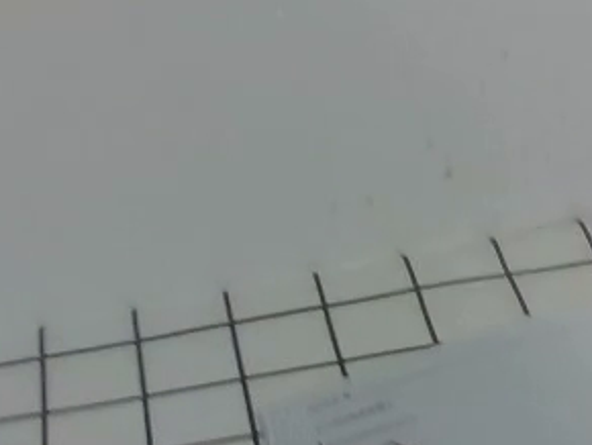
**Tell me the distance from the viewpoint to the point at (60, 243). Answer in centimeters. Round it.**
60 cm

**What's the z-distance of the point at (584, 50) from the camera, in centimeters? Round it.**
59 cm

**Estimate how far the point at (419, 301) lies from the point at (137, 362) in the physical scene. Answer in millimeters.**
144 mm

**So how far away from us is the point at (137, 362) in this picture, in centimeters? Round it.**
60 cm

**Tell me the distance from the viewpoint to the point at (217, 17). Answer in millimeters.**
536 mm

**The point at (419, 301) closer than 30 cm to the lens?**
no

